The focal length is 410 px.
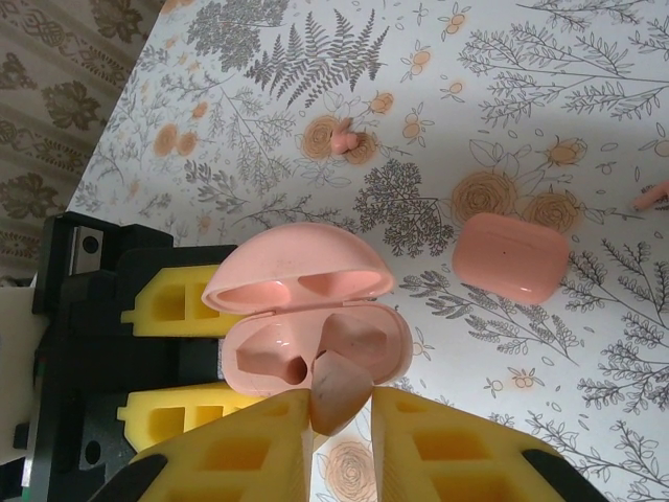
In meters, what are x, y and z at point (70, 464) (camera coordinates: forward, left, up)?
(0.114, 0.076, -0.061)

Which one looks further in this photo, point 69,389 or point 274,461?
point 69,389

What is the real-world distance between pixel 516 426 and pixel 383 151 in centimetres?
20.3

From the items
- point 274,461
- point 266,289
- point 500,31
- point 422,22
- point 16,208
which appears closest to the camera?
point 274,461

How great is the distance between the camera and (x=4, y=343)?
12.0 cm

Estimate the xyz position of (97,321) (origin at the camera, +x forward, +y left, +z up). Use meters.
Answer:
(0.118, 0.070, -0.021)

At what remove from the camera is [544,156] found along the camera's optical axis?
25.0cm

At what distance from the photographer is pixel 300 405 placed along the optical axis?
0.265ft

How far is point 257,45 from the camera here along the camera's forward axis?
1.368 feet

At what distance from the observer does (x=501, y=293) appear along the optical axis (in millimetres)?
231

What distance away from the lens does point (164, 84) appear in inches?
19.31

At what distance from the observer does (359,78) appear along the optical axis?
1.111 feet

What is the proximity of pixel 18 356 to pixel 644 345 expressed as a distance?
0.870ft

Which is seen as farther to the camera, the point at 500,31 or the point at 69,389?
the point at 500,31

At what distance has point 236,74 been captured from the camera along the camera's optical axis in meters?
0.423

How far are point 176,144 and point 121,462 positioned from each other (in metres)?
0.399

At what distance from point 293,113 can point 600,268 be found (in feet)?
0.886

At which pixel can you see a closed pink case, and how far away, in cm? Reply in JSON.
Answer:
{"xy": [512, 256], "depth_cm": 22.6}
